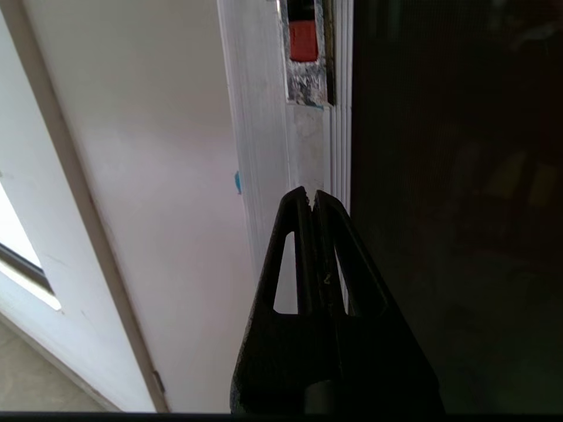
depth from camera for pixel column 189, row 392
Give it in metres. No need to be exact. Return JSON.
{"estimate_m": 1.03}
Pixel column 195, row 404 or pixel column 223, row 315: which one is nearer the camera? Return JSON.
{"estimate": "pixel column 223, row 315"}
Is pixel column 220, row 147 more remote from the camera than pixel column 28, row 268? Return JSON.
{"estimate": false}
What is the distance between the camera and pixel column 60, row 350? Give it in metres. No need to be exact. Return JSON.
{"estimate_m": 1.56}
